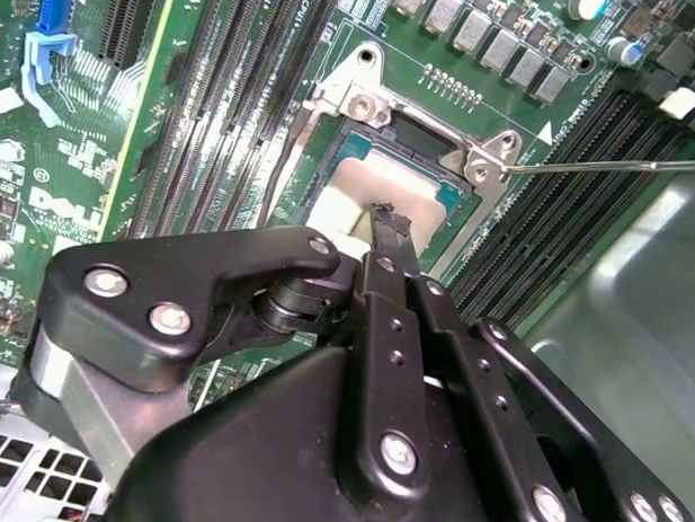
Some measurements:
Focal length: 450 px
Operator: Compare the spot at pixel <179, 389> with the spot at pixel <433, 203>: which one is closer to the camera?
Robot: The spot at pixel <179, 389>
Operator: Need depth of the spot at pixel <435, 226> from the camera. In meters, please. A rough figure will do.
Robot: 0.16 m
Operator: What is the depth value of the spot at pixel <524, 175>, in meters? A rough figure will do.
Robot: 0.16 m
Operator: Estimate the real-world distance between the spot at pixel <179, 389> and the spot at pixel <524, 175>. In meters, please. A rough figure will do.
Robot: 0.13 m
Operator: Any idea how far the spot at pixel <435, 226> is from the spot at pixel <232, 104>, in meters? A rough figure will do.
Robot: 0.08 m
